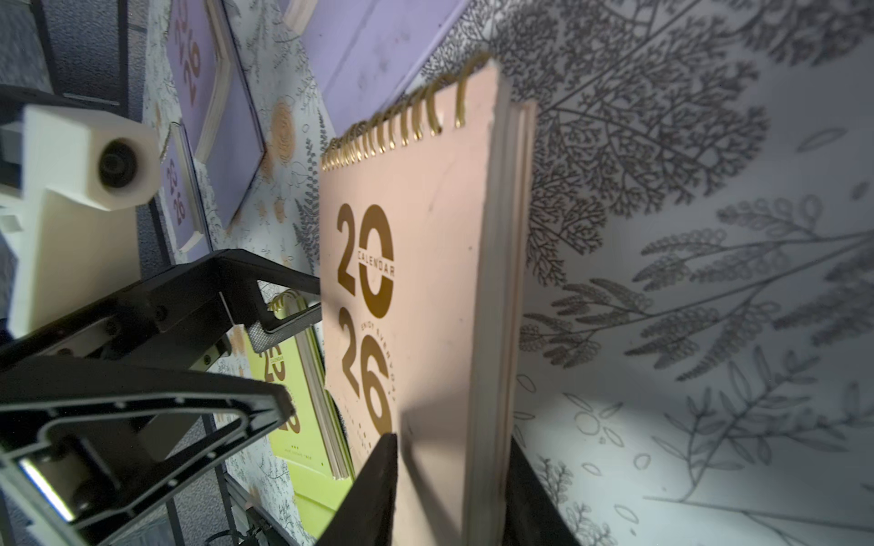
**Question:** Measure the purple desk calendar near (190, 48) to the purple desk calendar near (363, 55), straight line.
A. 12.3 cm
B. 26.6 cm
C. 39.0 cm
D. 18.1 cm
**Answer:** B. 26.6 cm

